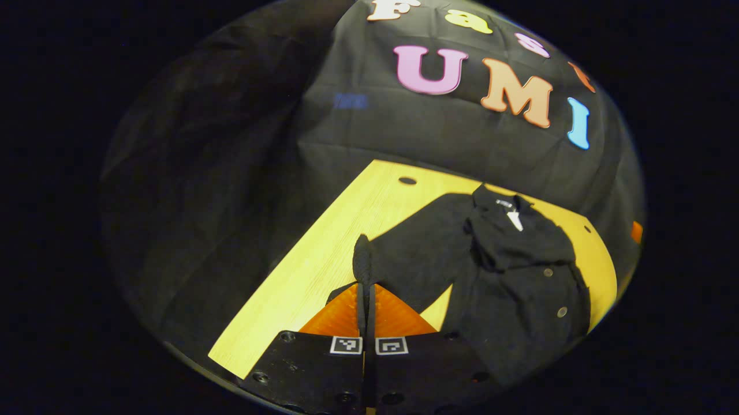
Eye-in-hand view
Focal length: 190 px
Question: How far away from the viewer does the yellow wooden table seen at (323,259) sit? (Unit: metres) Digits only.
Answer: 0.243

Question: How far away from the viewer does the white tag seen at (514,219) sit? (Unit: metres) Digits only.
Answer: 0.328

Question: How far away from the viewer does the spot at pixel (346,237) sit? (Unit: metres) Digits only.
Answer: 0.287

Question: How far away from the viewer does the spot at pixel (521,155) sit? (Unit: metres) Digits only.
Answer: 0.534

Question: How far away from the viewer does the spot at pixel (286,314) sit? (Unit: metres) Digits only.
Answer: 0.161

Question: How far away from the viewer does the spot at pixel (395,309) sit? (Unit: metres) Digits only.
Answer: 0.101

